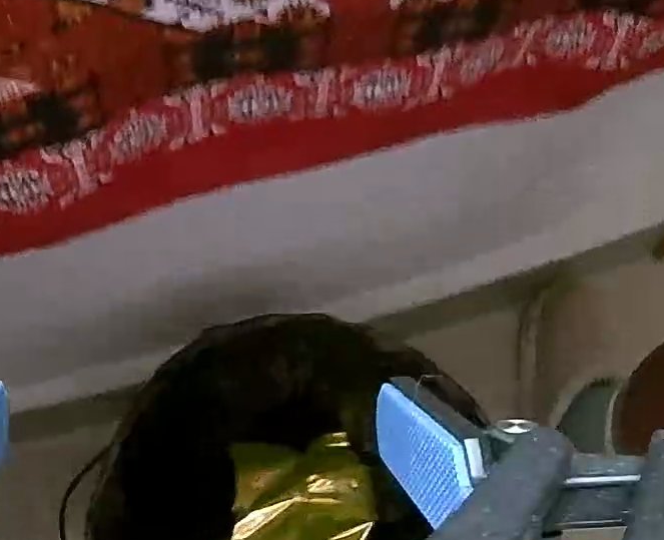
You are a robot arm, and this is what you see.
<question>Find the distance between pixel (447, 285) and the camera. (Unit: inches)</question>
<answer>Relative to the camera, pixel (447, 285) sits at a depth of 28 in.</answer>
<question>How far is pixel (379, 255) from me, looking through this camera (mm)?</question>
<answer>From the lens, pixel (379, 255) is about 618 mm away.</answer>
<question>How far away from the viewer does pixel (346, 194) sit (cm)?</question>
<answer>From the lens, pixel (346, 194) is about 52 cm away.</answer>
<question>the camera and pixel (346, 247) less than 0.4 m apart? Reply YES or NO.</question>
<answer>NO</answer>
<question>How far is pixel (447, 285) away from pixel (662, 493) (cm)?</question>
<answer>From pixel (447, 285) to pixel (662, 493) it is 64 cm.</answer>
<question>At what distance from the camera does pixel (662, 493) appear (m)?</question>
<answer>Looking through the camera, pixel (662, 493) is about 0.08 m away.</answer>
